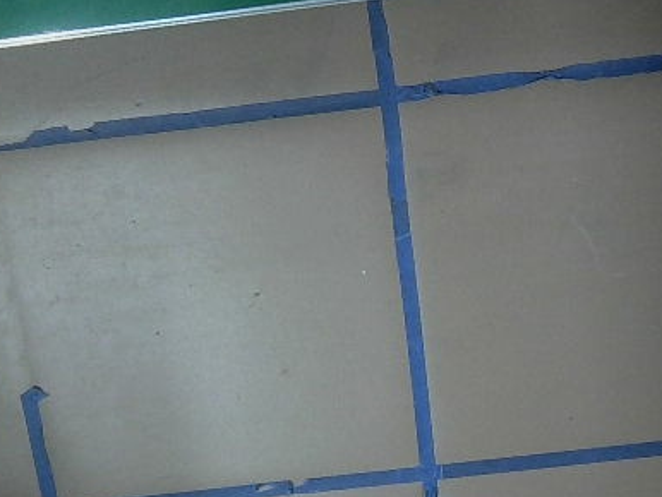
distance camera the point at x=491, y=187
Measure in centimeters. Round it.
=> 47
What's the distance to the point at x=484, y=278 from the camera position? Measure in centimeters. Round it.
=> 48
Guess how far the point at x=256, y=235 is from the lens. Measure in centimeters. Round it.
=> 49
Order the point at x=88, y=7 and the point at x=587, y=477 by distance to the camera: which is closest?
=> point at x=88, y=7
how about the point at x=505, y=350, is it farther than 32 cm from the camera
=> yes
